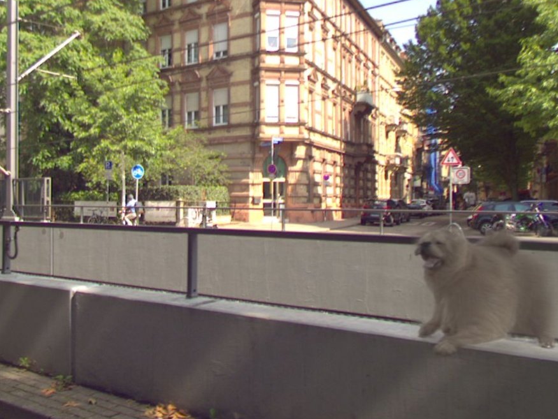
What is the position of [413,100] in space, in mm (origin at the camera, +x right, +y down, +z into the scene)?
(9317, -7542, 47293)

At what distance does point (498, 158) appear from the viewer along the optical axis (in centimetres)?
4490

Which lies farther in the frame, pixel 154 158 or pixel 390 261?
pixel 154 158

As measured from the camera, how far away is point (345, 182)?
155ft

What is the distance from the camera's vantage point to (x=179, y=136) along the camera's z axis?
34.3 metres

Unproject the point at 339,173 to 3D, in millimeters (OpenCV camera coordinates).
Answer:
(4018, -2423, 45117)

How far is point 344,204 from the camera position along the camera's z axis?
46863mm

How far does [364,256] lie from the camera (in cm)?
1183

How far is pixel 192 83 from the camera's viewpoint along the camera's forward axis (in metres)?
37.6

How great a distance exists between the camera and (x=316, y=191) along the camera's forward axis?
1553 inches

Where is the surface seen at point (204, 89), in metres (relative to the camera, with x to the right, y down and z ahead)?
(-4.42, -6.89, 37.20)

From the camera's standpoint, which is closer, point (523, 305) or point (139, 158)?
point (523, 305)

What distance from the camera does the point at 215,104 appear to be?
121 ft

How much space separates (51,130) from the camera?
32553 mm

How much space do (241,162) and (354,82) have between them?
17222 mm

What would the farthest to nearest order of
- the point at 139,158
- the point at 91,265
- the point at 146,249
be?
1. the point at 139,158
2. the point at 91,265
3. the point at 146,249

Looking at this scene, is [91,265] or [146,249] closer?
[146,249]

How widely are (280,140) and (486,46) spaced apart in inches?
595

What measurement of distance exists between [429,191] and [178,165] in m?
51.6

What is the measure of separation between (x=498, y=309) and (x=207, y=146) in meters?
27.8

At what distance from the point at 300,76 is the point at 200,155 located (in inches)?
288

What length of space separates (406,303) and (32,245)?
1027 centimetres

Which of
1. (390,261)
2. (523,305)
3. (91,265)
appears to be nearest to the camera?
(523,305)
